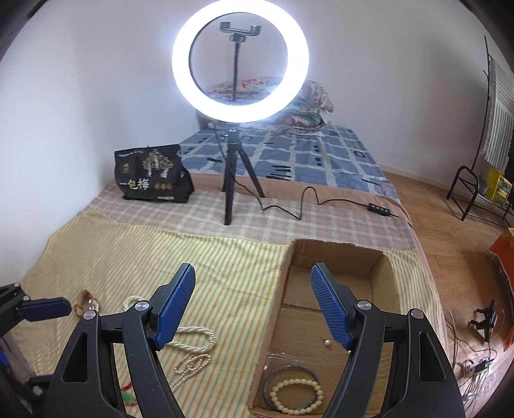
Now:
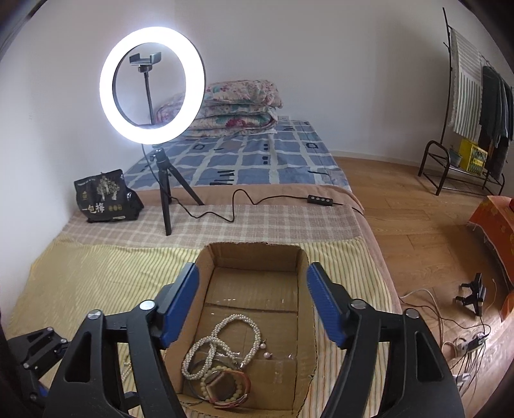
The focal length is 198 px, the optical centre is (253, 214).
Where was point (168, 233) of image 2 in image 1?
[227, 222]
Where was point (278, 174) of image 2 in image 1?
[334, 178]
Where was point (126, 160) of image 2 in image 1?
[168, 140]
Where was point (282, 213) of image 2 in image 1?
[348, 217]
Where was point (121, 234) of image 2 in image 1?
[169, 217]
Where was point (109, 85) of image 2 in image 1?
[186, 48]
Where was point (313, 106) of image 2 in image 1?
[357, 115]
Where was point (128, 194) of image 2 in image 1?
[182, 173]
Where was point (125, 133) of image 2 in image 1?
[198, 105]
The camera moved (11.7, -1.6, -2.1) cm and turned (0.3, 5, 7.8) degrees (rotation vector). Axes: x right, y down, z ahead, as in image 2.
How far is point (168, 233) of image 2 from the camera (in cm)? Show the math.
Same point in image 1: (227, 222)
Lens distortion: too large to triangulate
Depth by eye ≈ 44.6 cm
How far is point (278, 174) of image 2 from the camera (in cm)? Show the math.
Same point in image 1: (334, 178)
Lens distortion: too large to triangulate
Depth by eye ≈ 67.2 cm
